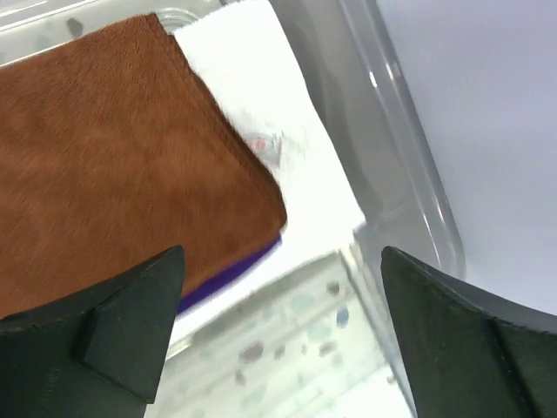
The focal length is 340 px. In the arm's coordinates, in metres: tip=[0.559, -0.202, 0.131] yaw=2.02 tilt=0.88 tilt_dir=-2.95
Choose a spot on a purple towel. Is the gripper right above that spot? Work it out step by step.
Purple towel: pixel (231, 274)
Where the gripper would land: (258, 243)
Offset right in the picture ≈ -0.012 m
Offset up in the picture ≈ -0.022 m
Picture right, in the arm's axes = (cos(yaw), sin(yaw)) = (cos(2.02), sin(2.02)) = (-0.434, 0.901)
Picture up, in the arm's axes = (-sin(yaw), cos(yaw)) = (-0.901, -0.434)
Move = offset right × picture right + offset up × picture up = -0.012 × (-0.434, 0.901) + (-0.022) × (-0.901, -0.434) = (0.025, -0.001) m
Goal = tip + move = (0.559, -0.202) + (0.025, -0.001) = (0.584, -0.203) m
Length of the move = √(0.025² + (-0.001)²) = 0.025 m
Lined up (within 0.02 m)? 0.025 ≥ 0.02, so no
